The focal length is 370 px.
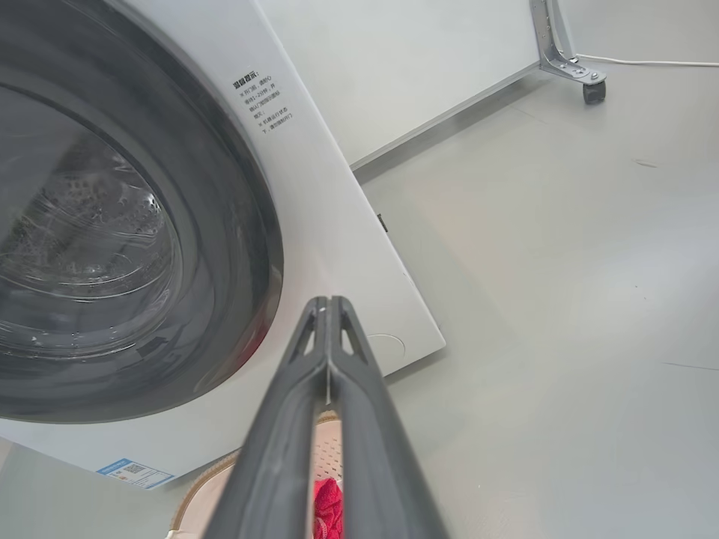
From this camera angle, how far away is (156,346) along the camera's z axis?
406 millimetres

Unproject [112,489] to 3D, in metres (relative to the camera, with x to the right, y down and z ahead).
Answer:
(-0.530, 0.471, 0.718)

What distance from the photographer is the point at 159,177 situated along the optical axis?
300 millimetres

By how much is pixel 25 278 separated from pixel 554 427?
24.92 inches

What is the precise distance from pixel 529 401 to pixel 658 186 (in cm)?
43.5

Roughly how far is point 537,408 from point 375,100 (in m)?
0.777

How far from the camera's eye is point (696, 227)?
0.543 m

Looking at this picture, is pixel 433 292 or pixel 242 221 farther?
pixel 433 292

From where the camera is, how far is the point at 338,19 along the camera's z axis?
32.63 inches

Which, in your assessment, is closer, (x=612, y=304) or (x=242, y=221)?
(x=242, y=221)

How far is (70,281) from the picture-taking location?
1.275 ft

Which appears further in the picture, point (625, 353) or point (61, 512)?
point (61, 512)

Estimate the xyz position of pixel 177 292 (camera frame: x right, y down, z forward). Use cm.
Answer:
(-19.2, 2.4, 37.9)

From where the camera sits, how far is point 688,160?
633mm

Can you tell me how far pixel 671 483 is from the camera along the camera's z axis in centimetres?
35.3

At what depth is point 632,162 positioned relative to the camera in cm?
69.1

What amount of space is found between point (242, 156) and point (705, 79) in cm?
94.6
